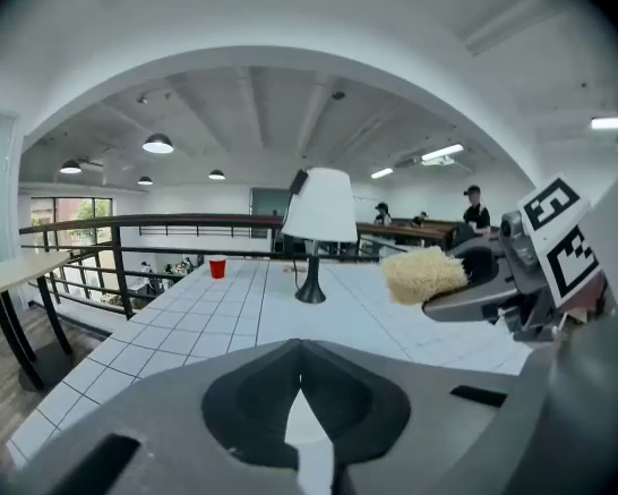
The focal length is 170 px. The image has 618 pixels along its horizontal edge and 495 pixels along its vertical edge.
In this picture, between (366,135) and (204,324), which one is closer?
(204,324)

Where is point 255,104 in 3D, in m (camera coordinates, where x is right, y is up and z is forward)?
(-1.198, 3.333, 3.242)

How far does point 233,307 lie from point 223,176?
5.75 meters

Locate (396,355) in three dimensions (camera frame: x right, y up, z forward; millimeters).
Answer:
(184, -220, 298)

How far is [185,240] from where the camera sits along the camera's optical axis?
586.9cm

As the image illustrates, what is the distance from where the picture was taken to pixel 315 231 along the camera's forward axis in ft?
1.32

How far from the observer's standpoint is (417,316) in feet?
1.47

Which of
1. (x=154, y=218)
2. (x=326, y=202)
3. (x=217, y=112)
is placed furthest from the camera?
(x=217, y=112)

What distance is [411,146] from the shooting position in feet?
14.72

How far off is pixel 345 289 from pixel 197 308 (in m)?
0.50

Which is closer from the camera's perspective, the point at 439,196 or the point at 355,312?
the point at 355,312

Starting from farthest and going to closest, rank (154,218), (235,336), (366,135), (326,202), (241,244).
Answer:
(241,244) → (366,135) → (154,218) → (326,202) → (235,336)

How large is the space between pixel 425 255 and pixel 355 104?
460.8 cm

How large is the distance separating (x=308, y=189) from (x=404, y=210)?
7114 millimetres

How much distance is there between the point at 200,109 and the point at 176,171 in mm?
3256

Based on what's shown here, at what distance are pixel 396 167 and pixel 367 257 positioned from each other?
520.2 centimetres

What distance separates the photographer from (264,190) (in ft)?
20.85

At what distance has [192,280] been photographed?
1.825 ft

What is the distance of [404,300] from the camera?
17.1cm

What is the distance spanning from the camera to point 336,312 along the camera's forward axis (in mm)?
463

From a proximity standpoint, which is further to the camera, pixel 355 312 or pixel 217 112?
pixel 217 112

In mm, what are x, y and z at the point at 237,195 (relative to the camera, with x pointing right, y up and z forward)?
(-2738, 2029, 6149)

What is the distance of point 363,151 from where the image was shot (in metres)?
5.38
